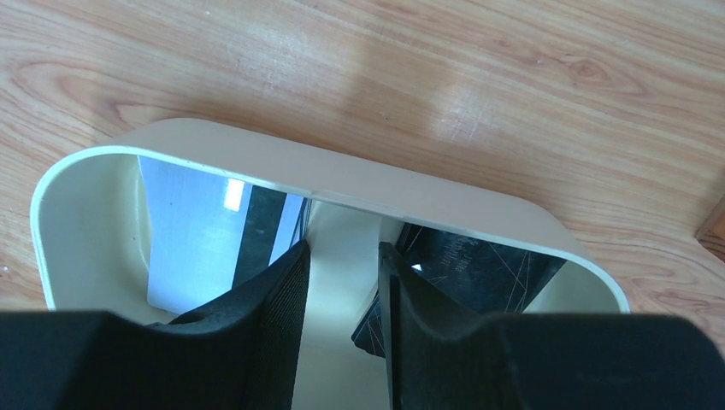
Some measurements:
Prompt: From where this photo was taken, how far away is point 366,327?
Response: 16.7 cm

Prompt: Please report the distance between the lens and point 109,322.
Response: 3.5 cm

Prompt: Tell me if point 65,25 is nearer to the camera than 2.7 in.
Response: no

